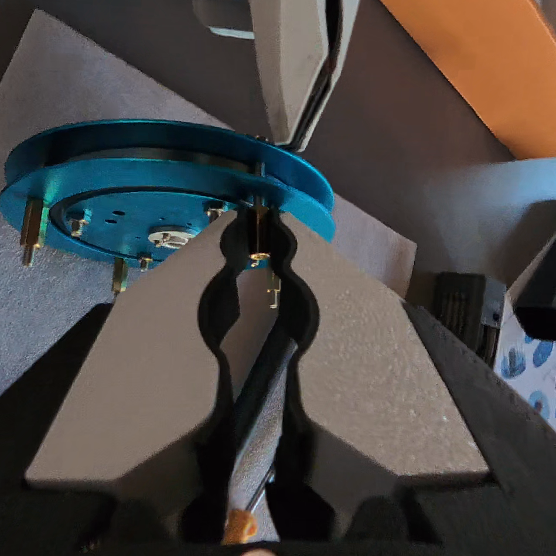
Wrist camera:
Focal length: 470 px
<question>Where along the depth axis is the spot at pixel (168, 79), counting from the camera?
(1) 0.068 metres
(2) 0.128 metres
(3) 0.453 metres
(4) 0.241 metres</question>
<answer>4</answer>
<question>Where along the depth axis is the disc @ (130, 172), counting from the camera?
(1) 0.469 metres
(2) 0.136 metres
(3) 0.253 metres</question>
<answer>2</answer>
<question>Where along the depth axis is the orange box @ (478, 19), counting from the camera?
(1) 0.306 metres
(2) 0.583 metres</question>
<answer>1</answer>
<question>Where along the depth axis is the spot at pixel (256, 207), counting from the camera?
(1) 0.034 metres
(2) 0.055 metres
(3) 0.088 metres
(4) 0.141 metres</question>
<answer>4</answer>
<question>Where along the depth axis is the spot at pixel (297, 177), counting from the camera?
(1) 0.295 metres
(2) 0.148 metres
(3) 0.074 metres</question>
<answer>2</answer>
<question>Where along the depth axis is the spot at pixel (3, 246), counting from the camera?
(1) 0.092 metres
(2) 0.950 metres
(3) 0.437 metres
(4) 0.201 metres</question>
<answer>4</answer>
